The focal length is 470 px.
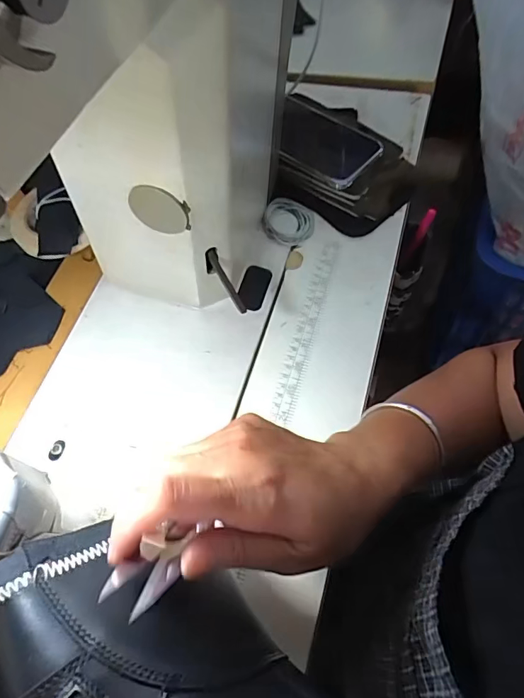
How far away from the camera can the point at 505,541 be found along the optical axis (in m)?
0.24

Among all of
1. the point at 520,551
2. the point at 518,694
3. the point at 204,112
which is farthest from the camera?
the point at 204,112

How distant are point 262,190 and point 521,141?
312 mm

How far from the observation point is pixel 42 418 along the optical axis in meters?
0.41

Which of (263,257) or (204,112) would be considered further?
(263,257)

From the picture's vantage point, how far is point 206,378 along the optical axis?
434mm

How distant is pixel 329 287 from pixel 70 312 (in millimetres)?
264

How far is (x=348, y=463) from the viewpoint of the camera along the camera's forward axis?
0.26 m

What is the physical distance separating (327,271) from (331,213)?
0.08m

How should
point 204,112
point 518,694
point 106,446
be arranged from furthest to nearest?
1. point 106,446
2. point 204,112
3. point 518,694

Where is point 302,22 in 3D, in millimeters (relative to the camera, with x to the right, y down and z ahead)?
(63, -514, 734)

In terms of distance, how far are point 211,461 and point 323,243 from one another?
1.107 feet

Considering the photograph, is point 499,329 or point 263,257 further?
point 499,329

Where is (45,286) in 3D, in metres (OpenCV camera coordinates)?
(-0.224, -0.065, 0.484)

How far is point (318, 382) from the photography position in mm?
431

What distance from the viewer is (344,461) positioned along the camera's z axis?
26.1 cm

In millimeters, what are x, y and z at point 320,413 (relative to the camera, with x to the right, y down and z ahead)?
(53, 58, 419)

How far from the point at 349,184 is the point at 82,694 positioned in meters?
0.47

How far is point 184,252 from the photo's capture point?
1.297 ft

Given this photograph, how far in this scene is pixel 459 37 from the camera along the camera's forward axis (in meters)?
0.68

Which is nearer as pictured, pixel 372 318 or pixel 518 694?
pixel 518 694

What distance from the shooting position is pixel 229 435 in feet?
0.81

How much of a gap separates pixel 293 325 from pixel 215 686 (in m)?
0.31
